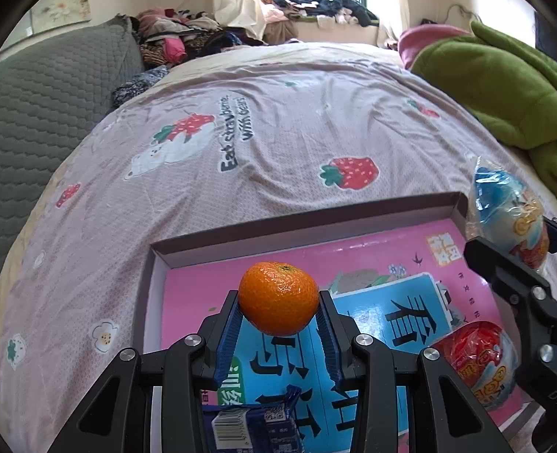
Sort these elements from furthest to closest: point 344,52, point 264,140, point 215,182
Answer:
point 344,52 > point 264,140 > point 215,182

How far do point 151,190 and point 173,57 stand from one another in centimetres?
141.7

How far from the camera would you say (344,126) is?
0.994ft

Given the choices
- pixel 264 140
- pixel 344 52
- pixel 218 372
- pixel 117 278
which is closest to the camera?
pixel 218 372

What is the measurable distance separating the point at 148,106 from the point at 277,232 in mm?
564

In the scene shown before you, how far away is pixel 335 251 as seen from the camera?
0.18 m

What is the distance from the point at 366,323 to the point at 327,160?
0.626 ft

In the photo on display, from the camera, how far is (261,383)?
12.4 cm

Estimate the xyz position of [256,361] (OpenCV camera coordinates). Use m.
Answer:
(-0.015, 0.091, 0.134)

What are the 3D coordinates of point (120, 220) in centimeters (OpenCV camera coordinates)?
(-19.3, -0.9, 22.9)

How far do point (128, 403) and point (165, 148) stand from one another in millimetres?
350

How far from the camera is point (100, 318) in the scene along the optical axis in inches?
6.02

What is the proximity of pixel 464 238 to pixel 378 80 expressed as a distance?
43.9 centimetres

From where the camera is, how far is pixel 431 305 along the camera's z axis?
0.455 feet

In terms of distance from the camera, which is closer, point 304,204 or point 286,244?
point 286,244

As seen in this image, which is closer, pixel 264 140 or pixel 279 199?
pixel 279 199

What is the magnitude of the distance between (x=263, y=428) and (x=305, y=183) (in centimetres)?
22.2

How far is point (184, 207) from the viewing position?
0.23 m

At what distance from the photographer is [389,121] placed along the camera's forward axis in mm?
307

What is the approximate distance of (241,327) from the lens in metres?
0.15

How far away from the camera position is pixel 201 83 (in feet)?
1.72

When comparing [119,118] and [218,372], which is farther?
[119,118]

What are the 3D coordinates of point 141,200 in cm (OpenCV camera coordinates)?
(-17.1, -3.4, 24.6)
